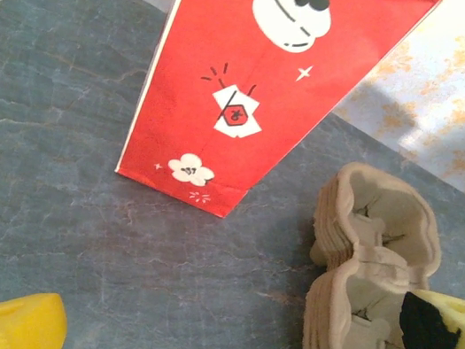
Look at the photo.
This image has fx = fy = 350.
**In this wrist-cam shot, should you move up or down to point straight at the red bag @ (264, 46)? Answer in JSON.**
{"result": "up"}

**Is the red bag still farther away than 9 inches along the line the tool tip is pointing? Answer in JSON.**
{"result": false}

**Does the end effector have to travel left to line up with the red bag? Answer in JSON.**
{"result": false}

